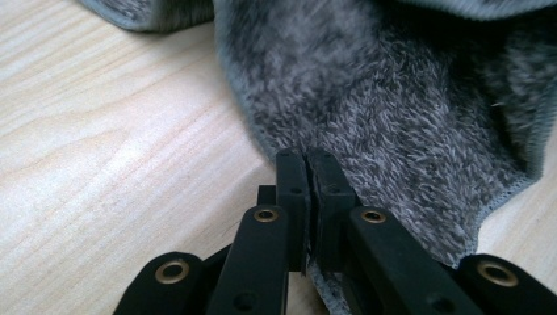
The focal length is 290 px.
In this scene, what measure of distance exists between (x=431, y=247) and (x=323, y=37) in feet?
0.312

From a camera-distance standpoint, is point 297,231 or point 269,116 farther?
point 269,116

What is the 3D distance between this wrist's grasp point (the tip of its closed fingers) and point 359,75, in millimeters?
49

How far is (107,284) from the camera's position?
0.326ft

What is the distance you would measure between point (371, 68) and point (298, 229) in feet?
0.261

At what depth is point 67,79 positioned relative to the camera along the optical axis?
0.413 ft

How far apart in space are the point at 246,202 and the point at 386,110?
2.59 inches

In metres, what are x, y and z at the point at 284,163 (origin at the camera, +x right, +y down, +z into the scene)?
(0.002, 0.002, 0.089)

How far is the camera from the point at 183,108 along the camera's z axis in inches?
4.91

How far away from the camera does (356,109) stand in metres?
0.111

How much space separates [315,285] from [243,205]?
4.1 cm

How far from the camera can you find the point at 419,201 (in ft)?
0.322

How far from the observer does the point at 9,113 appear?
118 millimetres

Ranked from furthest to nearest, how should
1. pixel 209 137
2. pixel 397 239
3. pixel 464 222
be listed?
pixel 209 137, pixel 464 222, pixel 397 239

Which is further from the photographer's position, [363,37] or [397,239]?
[363,37]

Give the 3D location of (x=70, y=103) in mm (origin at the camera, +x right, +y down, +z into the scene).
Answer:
(-90, -24, 122)

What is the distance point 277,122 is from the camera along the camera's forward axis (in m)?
0.105

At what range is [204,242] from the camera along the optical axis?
0.106m

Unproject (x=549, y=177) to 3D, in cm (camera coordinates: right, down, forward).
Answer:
(11.9, 0.9, 12.5)

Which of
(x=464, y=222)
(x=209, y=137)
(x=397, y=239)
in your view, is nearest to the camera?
(x=397, y=239)

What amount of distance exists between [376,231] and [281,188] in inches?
1.03

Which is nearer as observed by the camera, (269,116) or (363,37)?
(269,116)

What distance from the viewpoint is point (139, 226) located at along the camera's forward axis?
0.107 m

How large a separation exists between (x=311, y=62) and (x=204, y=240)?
88 mm

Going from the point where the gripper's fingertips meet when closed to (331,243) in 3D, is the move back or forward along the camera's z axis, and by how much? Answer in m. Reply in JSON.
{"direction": "back", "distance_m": 0.036}

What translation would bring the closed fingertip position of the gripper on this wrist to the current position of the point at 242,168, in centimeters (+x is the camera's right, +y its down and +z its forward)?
(-2.4, -0.3, 0.4)

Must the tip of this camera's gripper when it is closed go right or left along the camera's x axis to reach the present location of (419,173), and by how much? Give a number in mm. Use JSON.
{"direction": "right", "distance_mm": 40}
